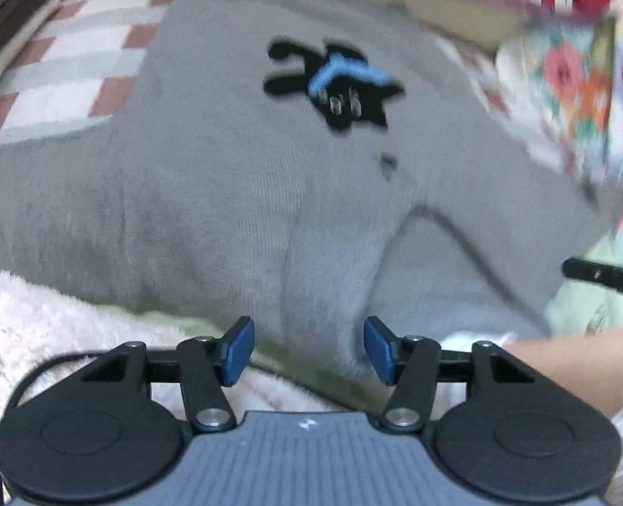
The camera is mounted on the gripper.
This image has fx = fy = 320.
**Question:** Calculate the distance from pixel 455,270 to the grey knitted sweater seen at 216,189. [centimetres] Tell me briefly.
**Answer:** Looks like 24.5 cm.

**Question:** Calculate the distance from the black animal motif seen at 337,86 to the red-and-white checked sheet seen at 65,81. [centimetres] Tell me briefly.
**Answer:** Looks like 33.9 cm.

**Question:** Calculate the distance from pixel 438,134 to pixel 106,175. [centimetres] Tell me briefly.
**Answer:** Looks like 38.0 cm.

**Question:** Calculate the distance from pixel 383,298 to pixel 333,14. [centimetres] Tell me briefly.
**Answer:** Looks like 46.3 cm.

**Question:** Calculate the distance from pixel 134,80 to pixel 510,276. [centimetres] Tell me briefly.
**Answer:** Looks like 48.8 cm.

